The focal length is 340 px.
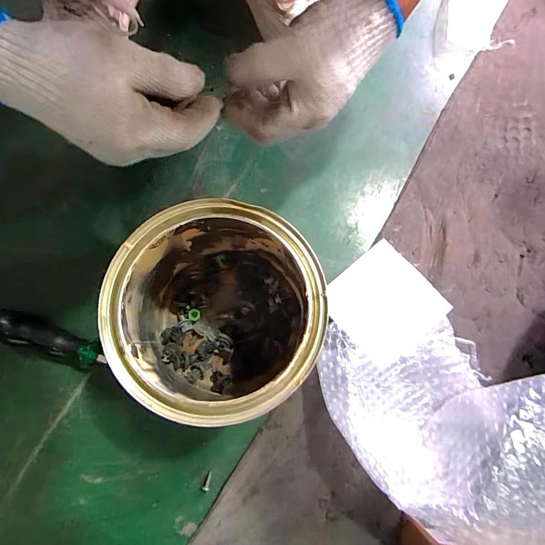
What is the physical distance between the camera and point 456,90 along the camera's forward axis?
0.468m

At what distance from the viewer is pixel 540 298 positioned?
15.87 inches

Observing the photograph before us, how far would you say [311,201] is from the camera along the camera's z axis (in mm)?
434

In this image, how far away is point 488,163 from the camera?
1.448 feet

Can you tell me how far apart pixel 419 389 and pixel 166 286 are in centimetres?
29.3

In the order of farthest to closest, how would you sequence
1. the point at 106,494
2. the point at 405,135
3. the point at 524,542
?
1. the point at 405,135
2. the point at 106,494
3. the point at 524,542

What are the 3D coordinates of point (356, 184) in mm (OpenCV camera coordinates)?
(107, -112, 438)

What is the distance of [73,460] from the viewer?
1.147 ft

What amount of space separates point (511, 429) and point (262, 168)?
0.365m

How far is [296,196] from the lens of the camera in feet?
1.423

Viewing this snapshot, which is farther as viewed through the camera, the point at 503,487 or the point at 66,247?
the point at 66,247

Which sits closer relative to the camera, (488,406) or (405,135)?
(488,406)

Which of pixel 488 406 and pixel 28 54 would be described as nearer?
pixel 28 54

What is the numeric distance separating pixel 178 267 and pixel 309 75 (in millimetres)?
226

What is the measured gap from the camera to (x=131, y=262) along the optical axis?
250mm

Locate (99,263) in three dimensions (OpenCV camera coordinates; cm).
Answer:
(-20.4, -1.0, 40.1)

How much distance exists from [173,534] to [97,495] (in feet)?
0.283

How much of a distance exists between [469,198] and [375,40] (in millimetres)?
261

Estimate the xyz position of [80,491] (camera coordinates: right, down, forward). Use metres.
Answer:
(-0.192, 0.220, 0.343)

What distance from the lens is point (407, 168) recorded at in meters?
0.441

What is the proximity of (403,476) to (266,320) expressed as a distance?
0.191 m

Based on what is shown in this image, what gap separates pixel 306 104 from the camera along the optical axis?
26.8cm

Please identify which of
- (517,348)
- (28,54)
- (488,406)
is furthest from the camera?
(517,348)
